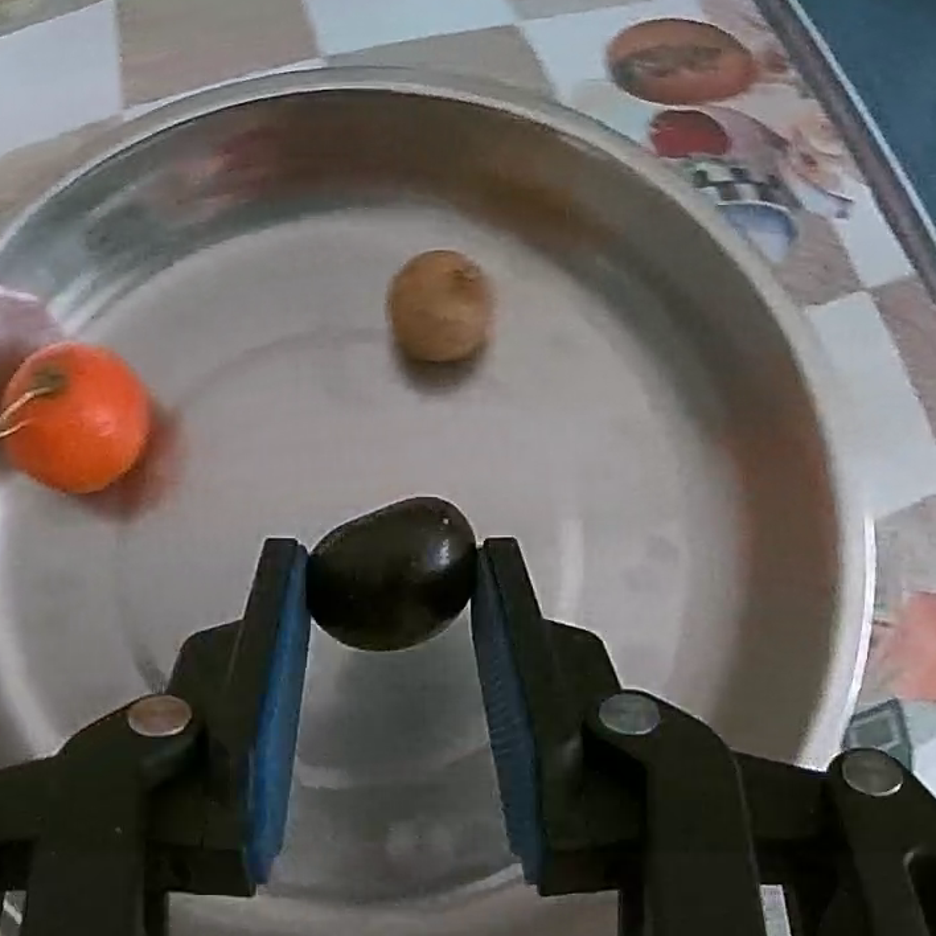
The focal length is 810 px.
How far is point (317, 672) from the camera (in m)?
0.180
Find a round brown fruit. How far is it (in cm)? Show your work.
Position in the image: (439, 302)
Opposite edges: (440, 250), (440, 362)
Apparent span = 362 - 250 = 112 px
Actual span ≈ 2.7 cm
Distance from the camera = focal length * actual span / apparent span = 810 * 2.7 / 112 = 19.5 cm
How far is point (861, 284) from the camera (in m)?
0.208
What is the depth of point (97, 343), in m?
0.214
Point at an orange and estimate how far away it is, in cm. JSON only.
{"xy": [72, 427], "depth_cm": 17.8}
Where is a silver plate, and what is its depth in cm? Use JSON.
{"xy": [637, 427], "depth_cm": 19.7}
